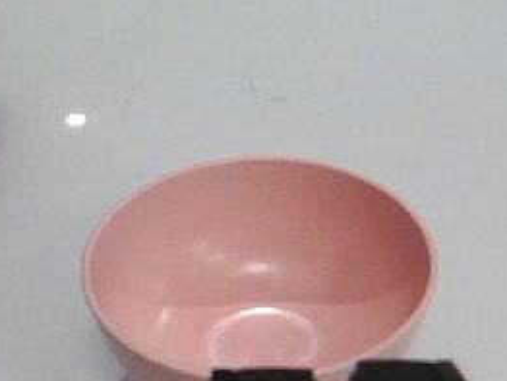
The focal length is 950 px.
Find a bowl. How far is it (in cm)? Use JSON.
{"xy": [250, 262], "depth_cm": 41.8}
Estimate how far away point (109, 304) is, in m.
0.365
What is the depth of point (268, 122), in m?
0.557
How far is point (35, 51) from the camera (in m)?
0.624
